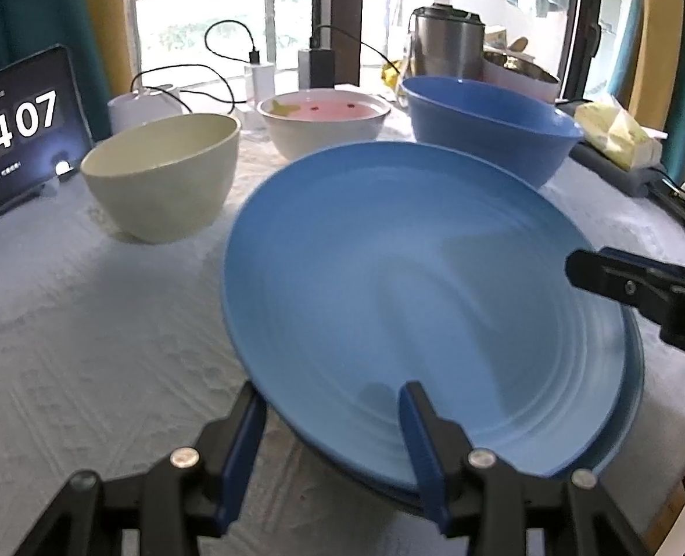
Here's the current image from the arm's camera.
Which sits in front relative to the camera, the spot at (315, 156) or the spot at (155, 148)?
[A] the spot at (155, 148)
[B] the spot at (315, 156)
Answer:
[B]
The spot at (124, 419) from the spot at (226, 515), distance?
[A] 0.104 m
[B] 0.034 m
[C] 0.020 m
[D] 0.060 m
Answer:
[A]
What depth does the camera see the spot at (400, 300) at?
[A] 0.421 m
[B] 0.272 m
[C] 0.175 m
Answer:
[C]
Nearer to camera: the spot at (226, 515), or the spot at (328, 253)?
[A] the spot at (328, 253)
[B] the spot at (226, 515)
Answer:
[B]
